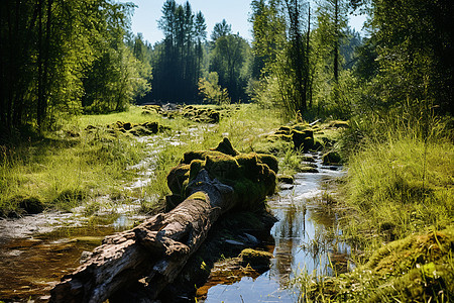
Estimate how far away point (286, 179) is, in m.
7.227
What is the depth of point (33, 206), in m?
5.352
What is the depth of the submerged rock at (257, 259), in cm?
354.5
